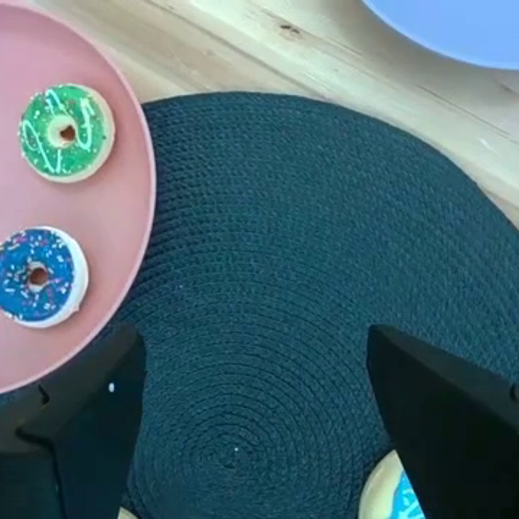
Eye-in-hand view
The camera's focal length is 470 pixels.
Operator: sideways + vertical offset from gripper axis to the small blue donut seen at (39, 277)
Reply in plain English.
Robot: The alignment correction needed for the small blue donut seen at (39, 277) in the tool frame is 9.7 centimetres to the left and 3.3 centimetres down.
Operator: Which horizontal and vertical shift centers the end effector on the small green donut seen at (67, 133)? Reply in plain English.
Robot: Lining the jaws up with the small green donut seen at (67, 133) requires a translation of 8.2 centimetres to the left and 3.5 centimetres up.
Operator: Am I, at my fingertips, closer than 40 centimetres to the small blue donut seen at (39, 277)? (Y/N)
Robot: Y
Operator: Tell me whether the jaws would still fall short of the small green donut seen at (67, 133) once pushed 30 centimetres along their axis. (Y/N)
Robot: N
